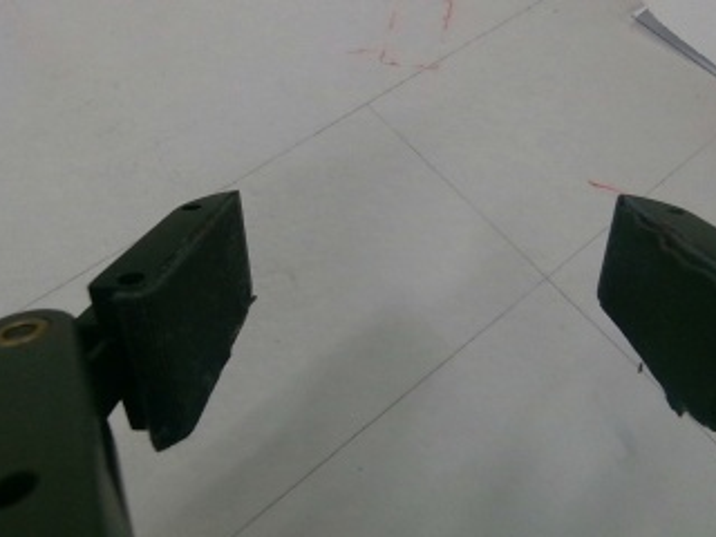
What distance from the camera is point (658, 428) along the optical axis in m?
0.125

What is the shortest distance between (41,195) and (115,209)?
0.027 meters

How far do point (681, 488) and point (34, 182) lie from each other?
0.220 m

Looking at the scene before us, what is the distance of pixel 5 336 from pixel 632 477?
0.137 metres

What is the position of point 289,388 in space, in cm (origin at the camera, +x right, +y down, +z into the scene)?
(-1.9, 3.3, 13.7)

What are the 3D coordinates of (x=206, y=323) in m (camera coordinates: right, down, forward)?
(-0.026, 0.010, 0.087)

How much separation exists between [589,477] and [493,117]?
123 mm

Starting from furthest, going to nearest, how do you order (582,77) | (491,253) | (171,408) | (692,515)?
1. (582,77)
2. (491,253)
3. (692,515)
4. (171,408)

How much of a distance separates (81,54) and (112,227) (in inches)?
3.42

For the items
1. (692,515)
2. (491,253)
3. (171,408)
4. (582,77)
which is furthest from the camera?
(582,77)

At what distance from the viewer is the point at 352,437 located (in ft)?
0.427

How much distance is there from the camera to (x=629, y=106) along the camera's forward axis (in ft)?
0.568

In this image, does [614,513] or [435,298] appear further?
[435,298]

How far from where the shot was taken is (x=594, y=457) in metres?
0.123

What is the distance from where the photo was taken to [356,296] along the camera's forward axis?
0.486 feet

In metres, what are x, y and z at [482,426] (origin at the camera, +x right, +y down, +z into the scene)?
(0.034, 0.043, 0.129)

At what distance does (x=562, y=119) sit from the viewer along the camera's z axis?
172 mm

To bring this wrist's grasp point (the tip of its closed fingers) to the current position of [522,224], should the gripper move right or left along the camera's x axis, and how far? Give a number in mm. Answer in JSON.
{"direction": "right", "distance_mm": 41}

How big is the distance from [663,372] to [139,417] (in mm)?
89

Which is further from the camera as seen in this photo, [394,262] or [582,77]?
[582,77]

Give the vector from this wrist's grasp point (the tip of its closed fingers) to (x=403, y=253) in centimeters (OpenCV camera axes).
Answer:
(0.2, 0.0, 4.6)

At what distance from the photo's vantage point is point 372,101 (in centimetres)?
18.2

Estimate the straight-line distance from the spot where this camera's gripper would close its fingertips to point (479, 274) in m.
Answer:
0.049

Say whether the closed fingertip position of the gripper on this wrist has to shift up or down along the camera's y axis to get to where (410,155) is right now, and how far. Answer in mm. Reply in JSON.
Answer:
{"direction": "up", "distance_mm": 35}

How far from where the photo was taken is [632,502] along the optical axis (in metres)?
0.117

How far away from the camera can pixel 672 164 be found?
0.527ft

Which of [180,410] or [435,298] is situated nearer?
[180,410]
